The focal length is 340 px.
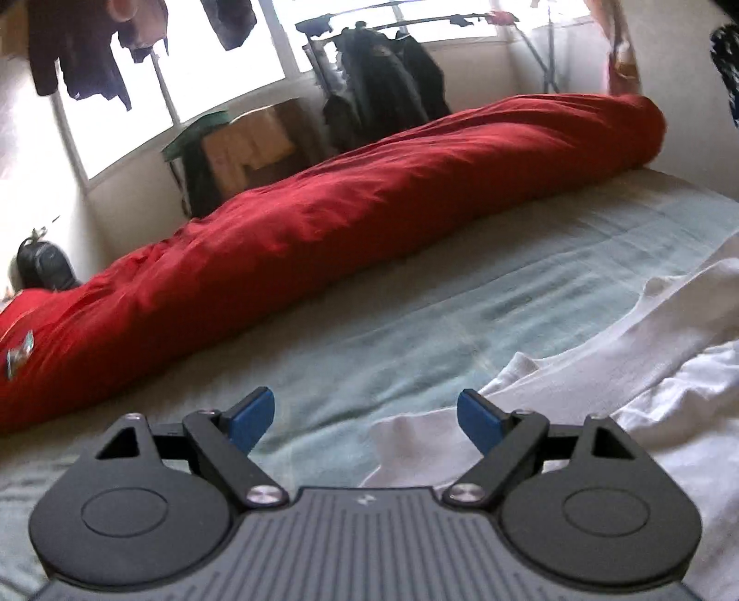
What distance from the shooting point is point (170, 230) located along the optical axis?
72.91 inches

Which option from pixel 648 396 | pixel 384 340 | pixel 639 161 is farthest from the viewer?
pixel 639 161

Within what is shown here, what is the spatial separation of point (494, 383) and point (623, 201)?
0.391m

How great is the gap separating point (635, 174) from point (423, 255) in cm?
47.0

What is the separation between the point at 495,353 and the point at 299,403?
155mm

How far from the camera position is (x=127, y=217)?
175.4 centimetres

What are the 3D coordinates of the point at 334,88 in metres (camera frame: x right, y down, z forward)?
(-0.156, -1.066, 1.385)

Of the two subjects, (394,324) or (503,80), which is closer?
(394,324)

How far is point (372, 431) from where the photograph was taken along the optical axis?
0.693ft

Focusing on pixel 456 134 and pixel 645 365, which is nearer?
pixel 645 365

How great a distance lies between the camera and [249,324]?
1.300 ft

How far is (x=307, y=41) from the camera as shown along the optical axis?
115.6cm

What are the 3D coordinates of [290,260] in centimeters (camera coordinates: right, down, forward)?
(-8.7, -5.8, 38.4)

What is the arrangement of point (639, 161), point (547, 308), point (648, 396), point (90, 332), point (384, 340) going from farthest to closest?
point (639, 161), point (90, 332), point (384, 340), point (547, 308), point (648, 396)

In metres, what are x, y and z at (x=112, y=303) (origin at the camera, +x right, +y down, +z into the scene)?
(-0.386, -0.013, 0.417)

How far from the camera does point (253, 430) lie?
12.1cm

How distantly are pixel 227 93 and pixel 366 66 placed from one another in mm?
1128

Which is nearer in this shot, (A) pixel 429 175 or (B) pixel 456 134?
(A) pixel 429 175

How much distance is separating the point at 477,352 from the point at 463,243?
19.0 centimetres

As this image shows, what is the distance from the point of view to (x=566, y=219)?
37.2cm

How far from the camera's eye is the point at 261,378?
0.306m

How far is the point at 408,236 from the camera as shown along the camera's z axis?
0.405 metres

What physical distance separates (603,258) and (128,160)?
235.8 cm
